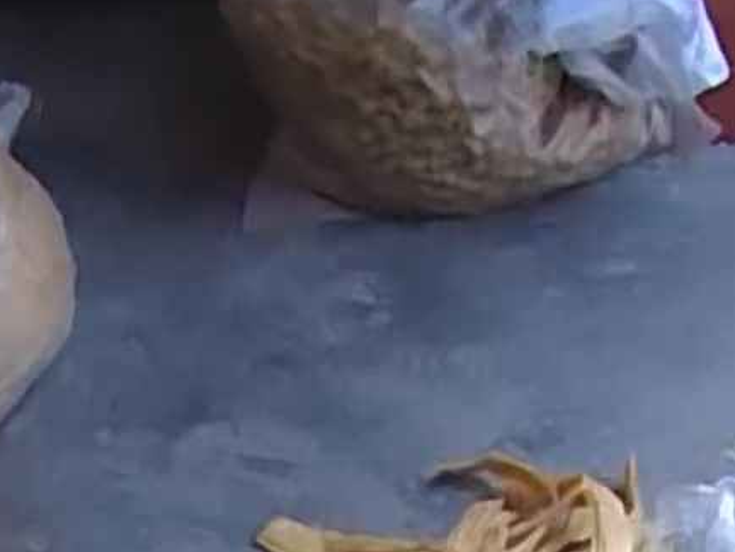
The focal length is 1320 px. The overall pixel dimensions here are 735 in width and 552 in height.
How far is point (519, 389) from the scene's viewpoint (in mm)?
1131

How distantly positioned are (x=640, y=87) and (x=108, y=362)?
602 millimetres

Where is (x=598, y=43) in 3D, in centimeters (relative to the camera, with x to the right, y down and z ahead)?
(23.3, -23.5, 130.9)

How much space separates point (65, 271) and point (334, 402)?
274 millimetres

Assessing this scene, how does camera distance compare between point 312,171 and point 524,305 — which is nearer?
point 524,305

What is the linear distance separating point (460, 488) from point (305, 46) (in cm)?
55.8

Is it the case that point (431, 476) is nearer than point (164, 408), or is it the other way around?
point (431, 476)

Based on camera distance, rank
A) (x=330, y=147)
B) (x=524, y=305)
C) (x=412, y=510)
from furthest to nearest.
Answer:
(x=330, y=147)
(x=524, y=305)
(x=412, y=510)

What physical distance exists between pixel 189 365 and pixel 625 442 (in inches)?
16.74

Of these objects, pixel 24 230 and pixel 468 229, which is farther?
pixel 468 229

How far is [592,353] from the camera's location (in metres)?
1.19

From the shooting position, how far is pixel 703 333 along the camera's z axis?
1.21 metres

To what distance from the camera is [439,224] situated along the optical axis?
4.561 ft

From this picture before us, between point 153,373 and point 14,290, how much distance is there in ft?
0.54

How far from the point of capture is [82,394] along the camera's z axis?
1233 millimetres

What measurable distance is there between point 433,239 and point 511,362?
0.26 metres

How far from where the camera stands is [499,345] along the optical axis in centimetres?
118.0

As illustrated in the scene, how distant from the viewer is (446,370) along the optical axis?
46.00 inches

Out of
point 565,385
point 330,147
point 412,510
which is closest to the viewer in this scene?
point 412,510

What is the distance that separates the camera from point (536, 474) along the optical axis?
39.31 inches

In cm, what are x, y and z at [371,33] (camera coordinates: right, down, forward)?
(0.4, -24.3, 131.4)

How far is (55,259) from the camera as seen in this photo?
1211 millimetres

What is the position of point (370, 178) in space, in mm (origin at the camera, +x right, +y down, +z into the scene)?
(3, -103, 1391)
